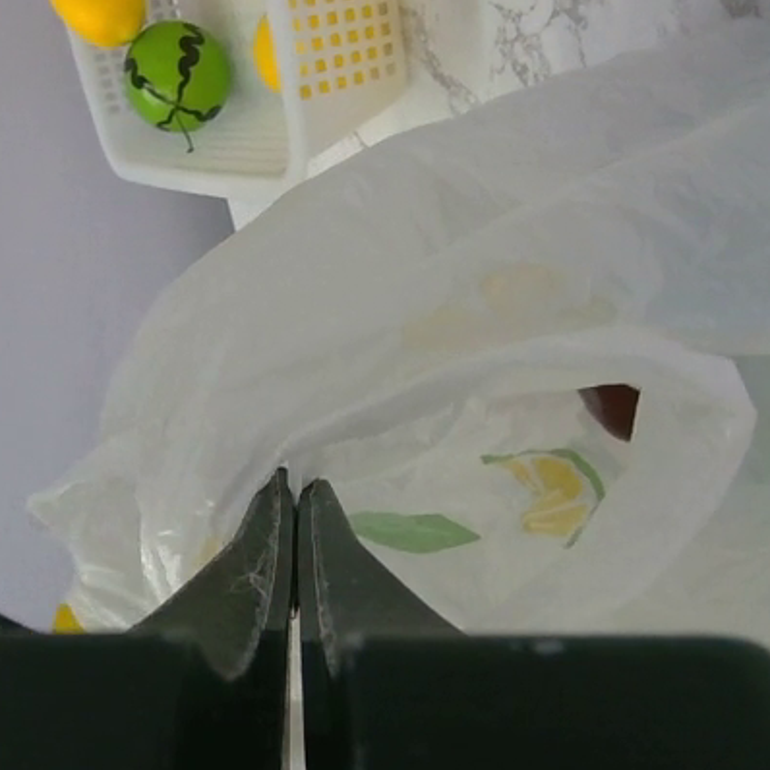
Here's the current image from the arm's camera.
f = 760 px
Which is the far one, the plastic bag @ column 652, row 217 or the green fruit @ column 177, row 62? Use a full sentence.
Of the two, the plastic bag @ column 652, row 217 and the green fruit @ column 177, row 62, the farther is the green fruit.
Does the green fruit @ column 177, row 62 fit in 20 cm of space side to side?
yes
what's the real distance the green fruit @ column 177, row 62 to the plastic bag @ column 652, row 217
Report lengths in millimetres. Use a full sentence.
The vector from the green fruit @ column 177, row 62 to the plastic bag @ column 652, row 217 has a length of 455 mm.
